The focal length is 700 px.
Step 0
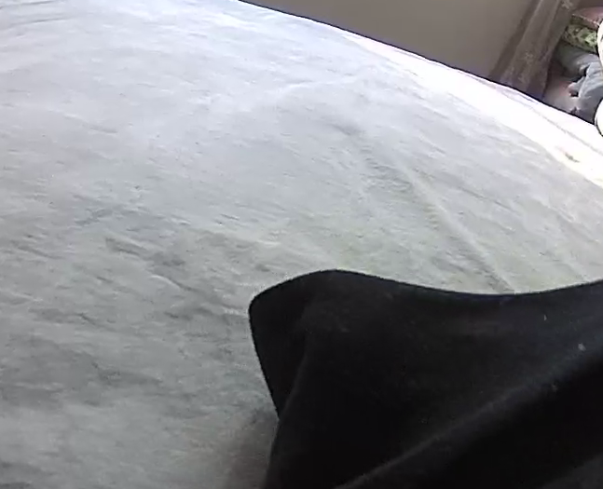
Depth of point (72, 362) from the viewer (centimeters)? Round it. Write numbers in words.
Twenty-one centimetres
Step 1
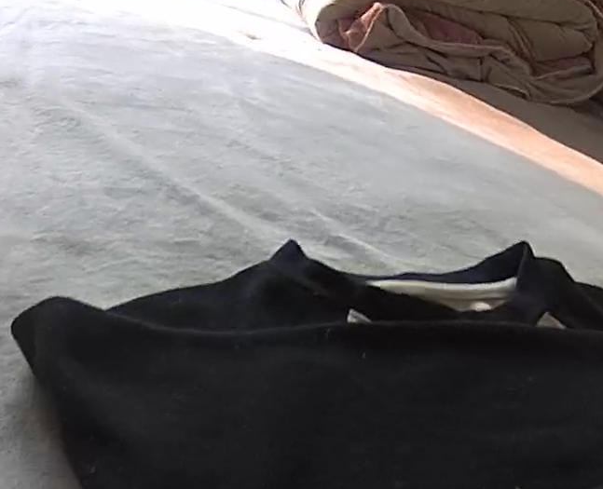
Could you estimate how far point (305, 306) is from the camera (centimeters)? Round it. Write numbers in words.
Twenty-nine centimetres
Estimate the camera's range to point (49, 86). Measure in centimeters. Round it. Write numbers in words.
Fifty-four centimetres
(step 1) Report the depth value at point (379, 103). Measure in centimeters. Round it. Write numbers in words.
Seventy-one centimetres
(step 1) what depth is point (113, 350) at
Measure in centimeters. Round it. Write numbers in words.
Twenty-two centimetres
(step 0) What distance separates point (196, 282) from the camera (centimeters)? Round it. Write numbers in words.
Twenty-eight centimetres
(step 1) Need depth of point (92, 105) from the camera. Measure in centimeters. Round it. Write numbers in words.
Fifty-one centimetres
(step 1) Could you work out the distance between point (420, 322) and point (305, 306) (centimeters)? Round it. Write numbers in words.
Five centimetres
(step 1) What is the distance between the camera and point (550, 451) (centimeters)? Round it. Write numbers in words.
Twenty-four centimetres
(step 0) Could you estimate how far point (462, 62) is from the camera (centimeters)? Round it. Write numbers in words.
Two hundred thirty-three centimetres
